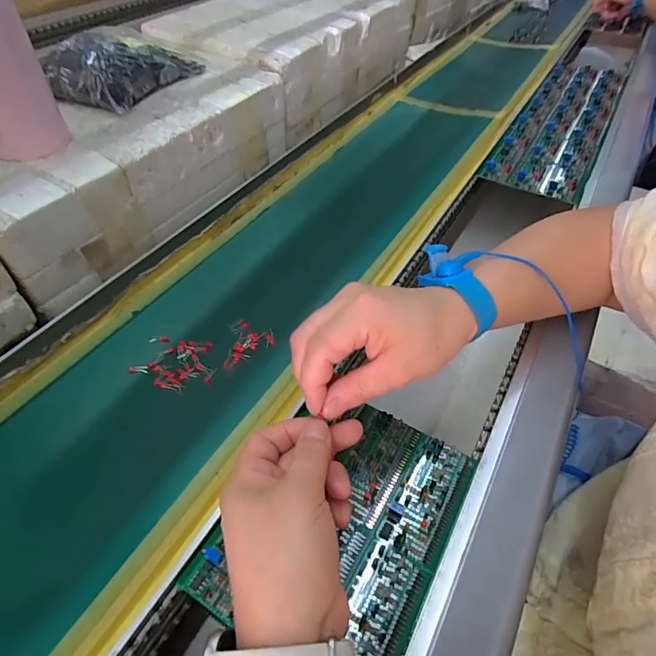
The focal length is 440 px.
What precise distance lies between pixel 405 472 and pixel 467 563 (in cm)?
6.7

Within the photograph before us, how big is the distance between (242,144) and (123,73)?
0.533 ft

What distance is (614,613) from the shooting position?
0.24m

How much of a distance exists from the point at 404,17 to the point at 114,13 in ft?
2.25

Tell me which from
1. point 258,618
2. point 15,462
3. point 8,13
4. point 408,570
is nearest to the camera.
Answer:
point 258,618

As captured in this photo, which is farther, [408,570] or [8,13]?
[8,13]

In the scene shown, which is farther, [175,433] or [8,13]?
[8,13]

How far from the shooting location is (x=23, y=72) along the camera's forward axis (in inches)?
16.72

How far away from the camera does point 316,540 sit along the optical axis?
0.20m

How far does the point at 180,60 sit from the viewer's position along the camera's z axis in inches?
23.76

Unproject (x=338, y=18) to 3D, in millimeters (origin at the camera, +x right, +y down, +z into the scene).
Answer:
(19, -547, 774)

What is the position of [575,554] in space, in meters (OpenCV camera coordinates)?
(0.211, 0.194, 0.373)

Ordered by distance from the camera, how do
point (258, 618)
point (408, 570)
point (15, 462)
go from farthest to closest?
point (15, 462), point (408, 570), point (258, 618)

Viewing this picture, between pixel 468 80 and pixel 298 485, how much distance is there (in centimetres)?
81.6

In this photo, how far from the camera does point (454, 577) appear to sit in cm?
25.2

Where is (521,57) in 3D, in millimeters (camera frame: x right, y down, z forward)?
(382, -534, 863)

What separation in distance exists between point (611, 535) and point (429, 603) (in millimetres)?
121

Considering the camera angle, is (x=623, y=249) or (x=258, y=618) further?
(x=623, y=249)

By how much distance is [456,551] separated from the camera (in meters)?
0.26

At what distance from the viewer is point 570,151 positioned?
1.966ft

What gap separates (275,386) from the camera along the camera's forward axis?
0.33 m

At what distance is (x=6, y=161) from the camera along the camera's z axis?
446 millimetres

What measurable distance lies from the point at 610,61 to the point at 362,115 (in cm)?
94.1
